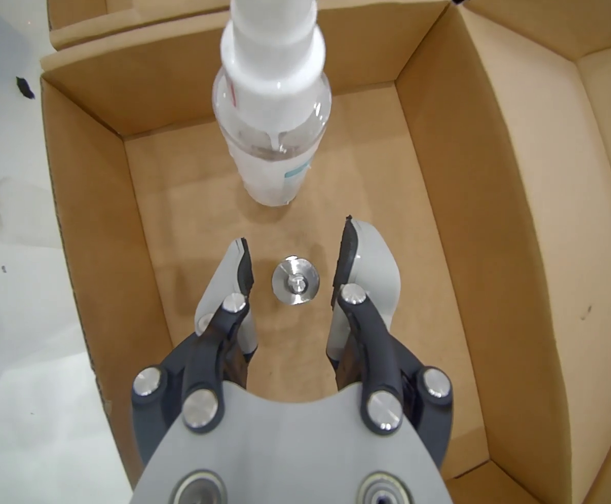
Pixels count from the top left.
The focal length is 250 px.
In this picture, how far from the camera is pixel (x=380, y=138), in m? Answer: about 0.177 meters
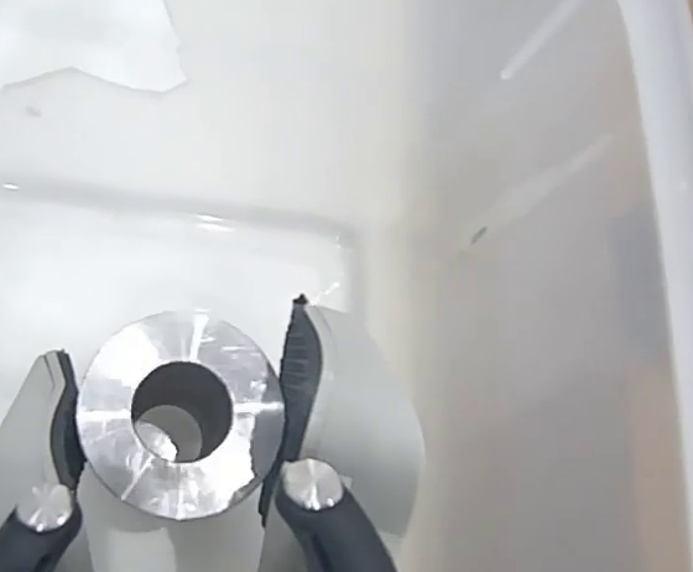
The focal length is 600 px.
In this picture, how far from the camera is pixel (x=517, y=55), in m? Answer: about 0.124 meters
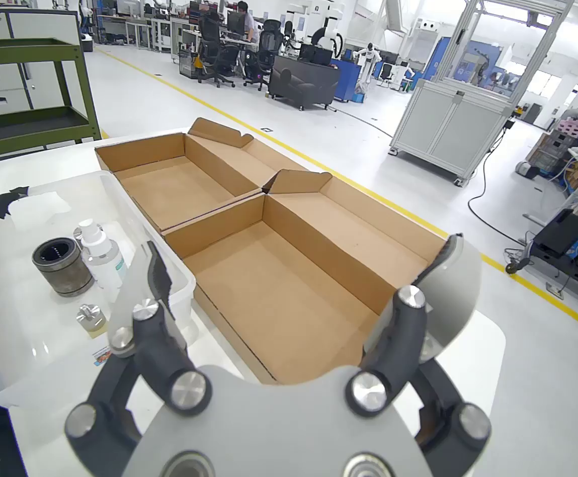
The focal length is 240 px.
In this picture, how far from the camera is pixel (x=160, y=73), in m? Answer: about 3.538 meters
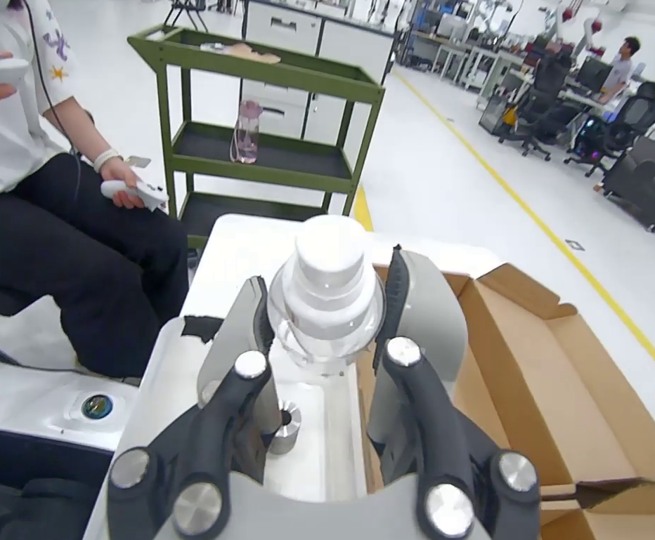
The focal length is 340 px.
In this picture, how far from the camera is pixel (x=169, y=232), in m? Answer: about 0.791 meters
